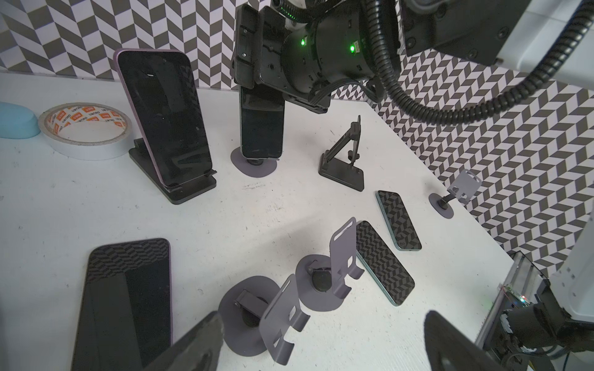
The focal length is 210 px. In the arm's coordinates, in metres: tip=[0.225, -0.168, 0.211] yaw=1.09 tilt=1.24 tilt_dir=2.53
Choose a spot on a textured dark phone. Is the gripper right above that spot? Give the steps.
Textured dark phone: at (129, 299)
Where the gripper would land: below the image
Error right in the image ~ -0.145 m
Error up in the image ~ 0.055 m
Image right, in the arm's axes = (cos(yaw), sin(yaw)) = (cos(1.09), sin(1.09)) = (0.462, 0.887)
Image up, in the arm's axes = (-sin(yaw), cos(yaw)) = (-0.887, 0.462)
Move = error right * image right + error up * image up = -0.145 * (0.462, 0.887) + 0.055 * (-0.887, 0.462) = (-0.116, -0.103) m
New position = tip + move = (0.225, -0.168) + (-0.116, -0.103) = (0.109, -0.271) m
Length of the move = sqrt((-0.116)**2 + (-0.103)**2) = 0.155 m
Lined up (within 0.02 m)? 0.155 >= 0.02, so no
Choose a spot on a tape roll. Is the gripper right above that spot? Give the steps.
Tape roll: at (85, 128)
Where the gripper would land: below the image
Error right in the image ~ -0.310 m
Error up in the image ~ 0.270 m
Image right, in the arm's axes = (cos(yaw), sin(yaw)) = (cos(1.09), sin(1.09)) = (0.462, 0.887)
Image up, in the arm's axes = (-sin(yaw), cos(yaw)) = (-0.887, 0.462)
Move = error right * image right + error up * image up = -0.310 * (0.462, 0.887) + 0.270 * (-0.887, 0.462) = (-0.383, -0.150) m
New position = tip + move = (0.225, -0.168) + (-0.383, -0.150) = (-0.158, -0.318) m
Length of the move = sqrt((-0.383)**2 + (-0.150)**2) = 0.411 m
Lined up (within 0.02 m)? 0.411 >= 0.02, so no
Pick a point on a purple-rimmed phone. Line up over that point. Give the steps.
Purple-rimmed phone: at (164, 119)
Where the gripper would land: below the image
Error right in the image ~ -0.166 m
Error up in the image ~ 0.213 m
Image right, in the arm's axes = (cos(yaw), sin(yaw)) = (cos(1.09), sin(1.09)) = (0.462, 0.887)
Image up, in the arm's axes = (-sin(yaw), cos(yaw)) = (-0.887, 0.462)
Move = error right * image right + error up * image up = -0.166 * (0.462, 0.887) + 0.213 * (-0.887, 0.462) = (-0.266, -0.049) m
New position = tip + move = (0.225, -0.168) + (-0.266, -0.049) = (-0.041, -0.217) m
Length of the move = sqrt((-0.266)**2 + (-0.049)**2) = 0.270 m
Lined up already (within 0.02 m)? 0.270 >= 0.02, so no
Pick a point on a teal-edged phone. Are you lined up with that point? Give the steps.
Teal-edged phone: at (262, 128)
Where the gripper would land: below the image
Error right in the image ~ -0.060 m
Error up in the image ~ 0.299 m
Image right, in the arm's axes = (cos(yaw), sin(yaw)) = (cos(1.09), sin(1.09)) = (0.462, 0.887)
Image up, in the arm's axes = (-sin(yaw), cos(yaw)) = (-0.887, 0.462)
Move = error right * image right + error up * image up = -0.060 * (0.462, 0.887) + 0.299 * (-0.887, 0.462) = (-0.293, 0.085) m
New position = tip + move = (0.225, -0.168) + (-0.293, 0.085) = (-0.068, -0.083) m
Length of the move = sqrt((-0.293)**2 + 0.085**2) = 0.305 m
Lined up (within 0.02 m)? 0.305 >= 0.02, so no
